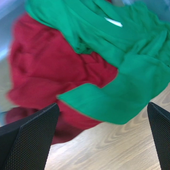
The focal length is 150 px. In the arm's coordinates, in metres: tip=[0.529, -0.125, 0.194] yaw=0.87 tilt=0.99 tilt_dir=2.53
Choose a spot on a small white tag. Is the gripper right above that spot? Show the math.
Small white tag: at (113, 22)
Going straight down, the gripper lands at: (111, 105)
Gap right in the picture ≈ 0.001 m
Gap up in the picture ≈ 0.142 m
Picture right, in the arm's axes = (cos(yaw), sin(yaw)) = (cos(0.87), sin(0.87)) = (0.645, 0.764)
Picture up, in the arm's axes = (-sin(yaw), cos(yaw)) = (-0.764, 0.645)
Move = gap right × picture right + gap up × picture up = 0.001 × (0.645, 0.764) + 0.142 × (-0.764, 0.645) = (-0.108, 0.092) m
Goal = tip + move = (0.529, -0.125) + (-0.108, 0.092) = (0.421, -0.033) m
Length of the move = √((-0.108)² + 0.092²) = 0.142 m
Lined up (within 0.02 m)? 0.142 ≥ 0.02, so no
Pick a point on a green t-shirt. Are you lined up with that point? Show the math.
Green t-shirt: at (126, 67)
Going straight down, the gripper lands at: (111, 105)
Gap right in the picture ≈ 0.022 m
Gap up in the picture ≈ 0.054 m
Picture right, in the arm's axes = (cos(yaw), sin(yaw)) = (cos(0.87), sin(0.87)) = (0.645, 0.764)
Picture up, in the arm's axes = (-sin(yaw), cos(yaw)) = (-0.764, 0.645)
Move = gap right × picture right + gap up × picture up = 0.022 × (0.645, 0.764) + 0.054 × (-0.764, 0.645) = (-0.027, 0.052) m
Goal = tip + move = (0.529, -0.125) + (-0.027, 0.052) = (0.502, -0.073) m
Length of the move = √((-0.027)² + 0.052²) = 0.059 m
Lined up (within 0.02 m)? 0.059 ≥ 0.02, so no
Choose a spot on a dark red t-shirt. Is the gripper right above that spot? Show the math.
Dark red t-shirt: at (45, 70)
Going straight down, the gripper lands at: (111, 105)
Gap right in the picture ≈ -0.108 m
Gap up in the picture ≈ 0.057 m
Picture right, in the arm's axes = (cos(yaw), sin(yaw)) = (cos(0.87), sin(0.87)) = (0.645, 0.764)
Picture up, in the arm's axes = (-sin(yaw), cos(yaw)) = (-0.764, 0.645)
Move = gap right × picture right + gap up × picture up = -0.108 × (0.645, 0.764) + 0.057 × (-0.764, 0.645) = (-0.113, -0.046) m
Goal = tip + move = (0.529, -0.125) + (-0.113, -0.046) = (0.416, -0.171) m
Length of the move = √((-0.113)² + (-0.046)²) = 0.122 m
Lined up (within 0.02 m)? 0.122 ≥ 0.02, so no
